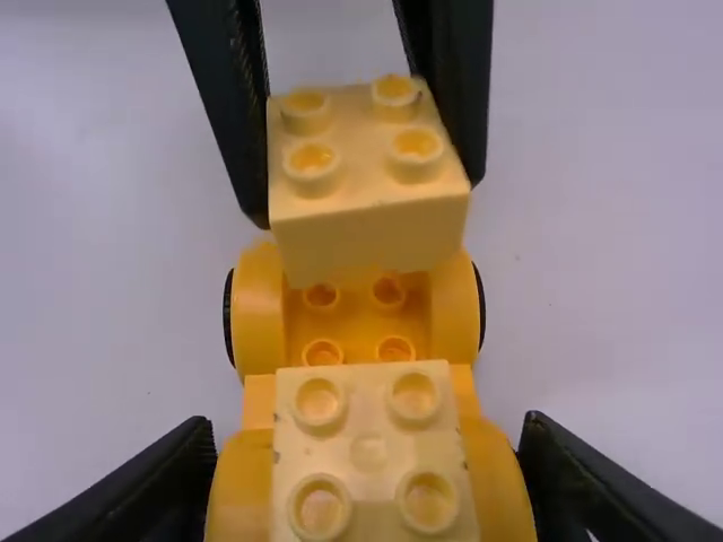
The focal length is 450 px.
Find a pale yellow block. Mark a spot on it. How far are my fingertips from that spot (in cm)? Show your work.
Where the fingertips would meet: at (366, 438), depth ≈ 9.5 cm
Pale yellow block: at (367, 169), depth ≈ 7.4 cm
Ahead = object depth - fingertip depth = 7.4 - 9.5 = -2.1 cm
Right of the fingertips ≈ 0.0 cm
Down from the fingertips ≈ -5.3 cm
Distance = √(ahead² + right² + down²) = √((-2.1)² + 0.0² + (-5.3)²) = 5.7 cm
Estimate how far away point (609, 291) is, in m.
0.137
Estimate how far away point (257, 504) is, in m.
0.073
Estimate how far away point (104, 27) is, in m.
0.219
